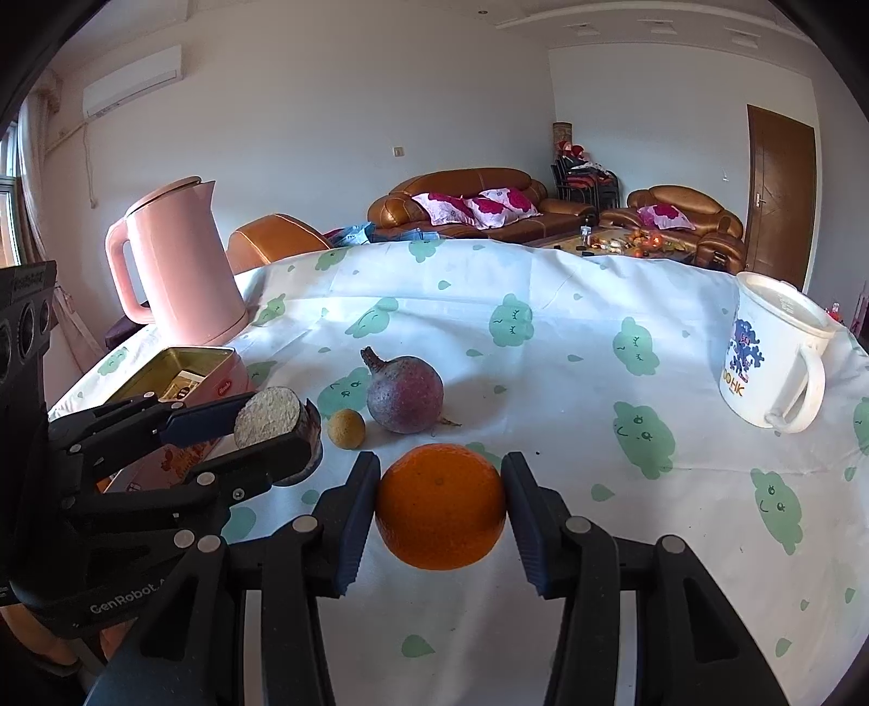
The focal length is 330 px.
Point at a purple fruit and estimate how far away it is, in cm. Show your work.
Position in the image: (405, 390)
Endpoints: (400, 356), (410, 433)
Apparent size = sqrt((410 - 400)**2 + (433 - 356)**2) = 78 px
Real size ~ 4.8 cm
Depth = focal length * real size / apparent size = 330 * 4.8 / 78 = 20.3 cm
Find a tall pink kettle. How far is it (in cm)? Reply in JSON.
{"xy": [197, 304], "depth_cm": 33.7}
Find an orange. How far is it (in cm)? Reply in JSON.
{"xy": [441, 508], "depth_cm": 9.7}
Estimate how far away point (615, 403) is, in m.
0.214
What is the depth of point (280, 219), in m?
1.280
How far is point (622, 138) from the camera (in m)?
2.835
